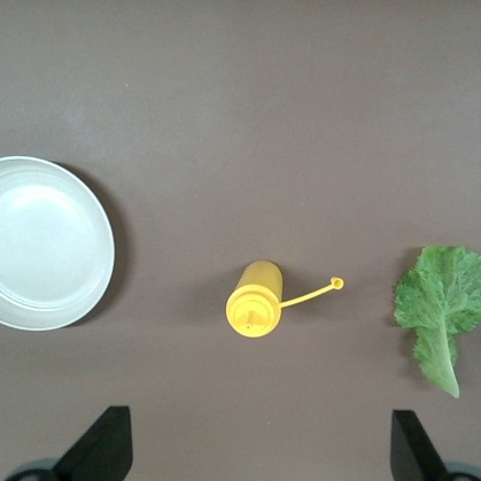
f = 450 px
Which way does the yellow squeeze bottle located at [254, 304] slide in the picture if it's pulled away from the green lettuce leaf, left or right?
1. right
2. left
2. left
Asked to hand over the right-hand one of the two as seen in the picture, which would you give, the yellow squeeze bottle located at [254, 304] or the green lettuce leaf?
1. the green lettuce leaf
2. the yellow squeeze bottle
1. the green lettuce leaf
